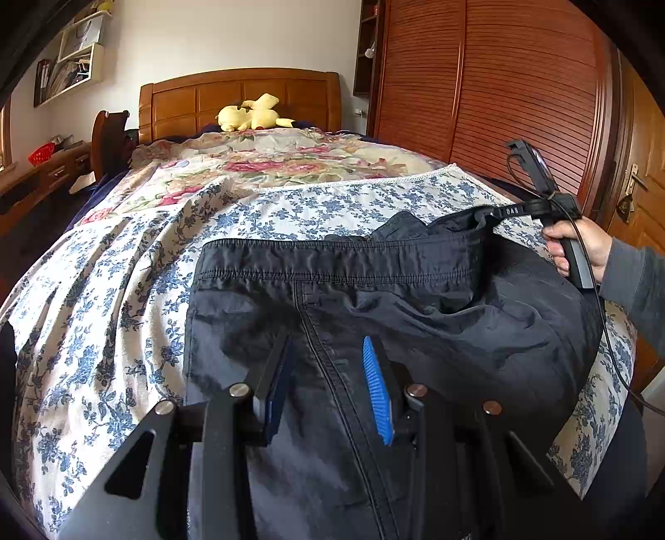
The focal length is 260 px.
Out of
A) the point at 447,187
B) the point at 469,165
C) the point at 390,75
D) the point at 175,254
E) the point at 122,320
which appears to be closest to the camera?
the point at 122,320

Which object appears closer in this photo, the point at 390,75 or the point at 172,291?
the point at 172,291

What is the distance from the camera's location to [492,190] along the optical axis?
2.142ft

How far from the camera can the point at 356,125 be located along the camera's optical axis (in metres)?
1.855

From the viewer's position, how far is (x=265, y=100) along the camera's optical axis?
1.297 m

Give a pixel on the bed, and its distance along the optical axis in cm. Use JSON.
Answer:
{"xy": [124, 290], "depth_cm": 25.5}

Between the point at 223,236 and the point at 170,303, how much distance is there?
0.580 ft

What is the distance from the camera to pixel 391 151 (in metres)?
0.922

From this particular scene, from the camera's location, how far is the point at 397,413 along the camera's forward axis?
0.064 m

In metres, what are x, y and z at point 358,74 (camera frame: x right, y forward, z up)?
(0.226, 1.552, 1.600)

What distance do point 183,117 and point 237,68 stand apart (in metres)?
0.498

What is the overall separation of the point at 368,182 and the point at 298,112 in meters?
1.267

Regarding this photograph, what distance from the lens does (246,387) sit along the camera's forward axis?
7.0 cm

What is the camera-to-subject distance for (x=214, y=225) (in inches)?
17.30

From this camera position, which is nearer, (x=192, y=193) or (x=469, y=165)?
(x=192, y=193)

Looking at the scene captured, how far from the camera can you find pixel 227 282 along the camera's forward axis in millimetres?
243

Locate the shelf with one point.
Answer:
[70,70]

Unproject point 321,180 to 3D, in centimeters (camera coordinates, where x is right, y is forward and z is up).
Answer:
(-2.3, 69.3, 27.6)

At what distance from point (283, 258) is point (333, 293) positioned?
64mm
